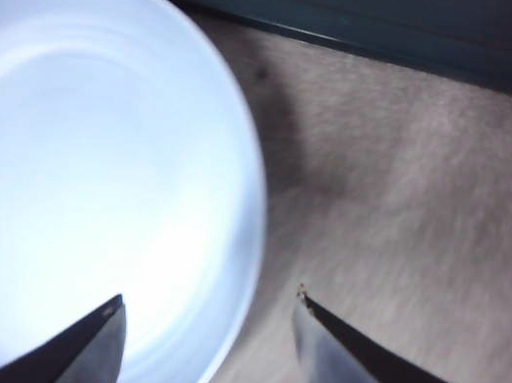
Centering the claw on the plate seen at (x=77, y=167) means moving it six centimetres to the left and two centimetres up.
